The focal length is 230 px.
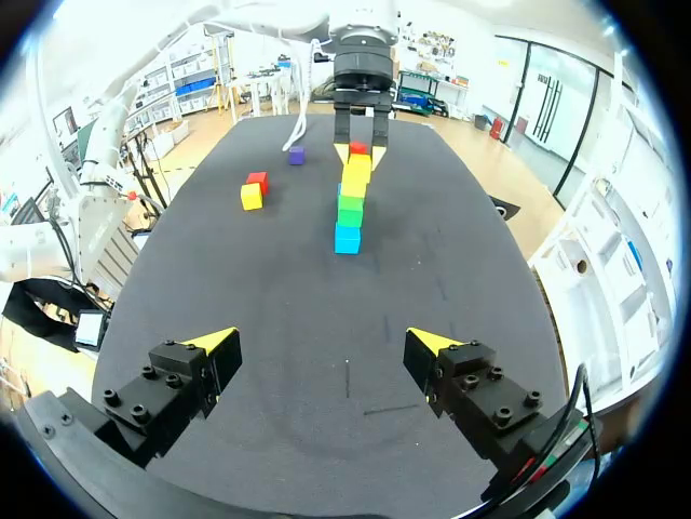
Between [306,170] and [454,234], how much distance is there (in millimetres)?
300

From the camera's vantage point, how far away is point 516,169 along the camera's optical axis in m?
2.378

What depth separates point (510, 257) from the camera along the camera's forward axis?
0.305 metres

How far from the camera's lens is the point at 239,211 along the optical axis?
13.82 inches

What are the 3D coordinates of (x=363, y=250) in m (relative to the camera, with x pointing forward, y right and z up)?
(0.306, 0.044, 0.002)

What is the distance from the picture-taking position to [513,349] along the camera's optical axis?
206 mm

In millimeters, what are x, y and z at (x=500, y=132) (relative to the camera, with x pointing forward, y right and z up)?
(3068, 3305, 2332)

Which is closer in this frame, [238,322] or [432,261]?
[238,322]

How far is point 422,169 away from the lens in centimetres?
46.0

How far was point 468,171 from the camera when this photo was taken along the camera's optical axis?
0.482m

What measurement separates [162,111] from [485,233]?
5601 millimetres

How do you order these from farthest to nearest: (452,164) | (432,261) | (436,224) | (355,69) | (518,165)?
(518,165) → (452,164) → (436,224) → (432,261) → (355,69)

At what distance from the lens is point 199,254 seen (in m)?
0.293

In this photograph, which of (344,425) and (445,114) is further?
(445,114)

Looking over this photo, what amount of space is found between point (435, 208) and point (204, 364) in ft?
1.324

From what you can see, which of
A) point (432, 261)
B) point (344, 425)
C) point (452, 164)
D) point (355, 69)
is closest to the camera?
point (344, 425)

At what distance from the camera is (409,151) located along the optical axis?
1.684 ft

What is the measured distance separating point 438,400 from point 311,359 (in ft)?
0.560

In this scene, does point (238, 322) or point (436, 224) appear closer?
point (238, 322)

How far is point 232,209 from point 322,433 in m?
0.345

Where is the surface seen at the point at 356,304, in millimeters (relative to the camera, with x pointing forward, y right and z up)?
(255, 30, -60)

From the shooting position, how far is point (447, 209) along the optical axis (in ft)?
1.228

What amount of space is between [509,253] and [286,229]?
37.9cm
